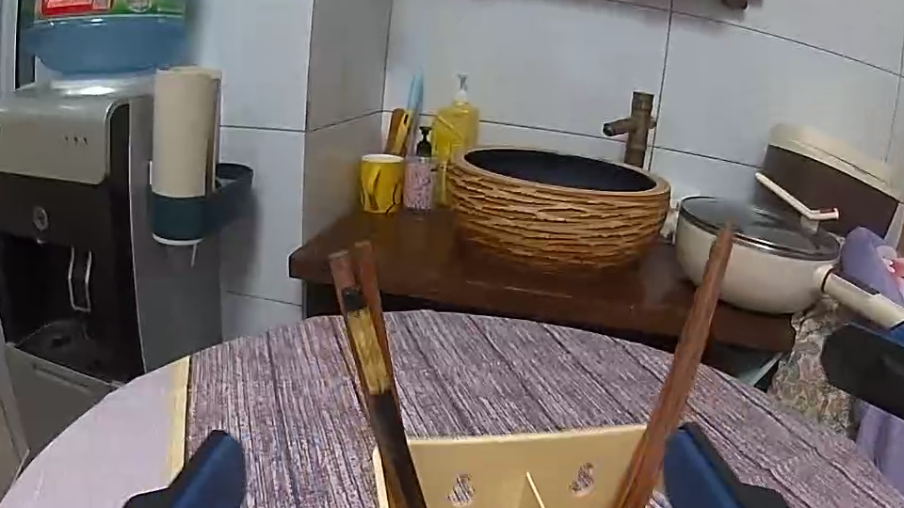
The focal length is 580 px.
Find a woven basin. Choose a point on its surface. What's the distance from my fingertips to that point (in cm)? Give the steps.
Where the fingertips would meet: pixel (453, 424), depth ≈ 13.1 cm
Woven basin: pixel (528, 205), depth ≈ 81.4 cm
Ahead = object depth − fingertip depth = 81.4 − 13.1 = 68.3 cm
Right of the fingertips ≈ 10.5 cm
Down from the fingertips ≈ -13.3 cm
Straight-line distance = √(ahead² + right² + down²) = √(68.3² + 10.5² + (-13.3)²) = 70.4 cm
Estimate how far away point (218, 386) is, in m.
0.506
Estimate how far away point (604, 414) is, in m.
0.538
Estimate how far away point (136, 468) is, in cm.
38.4
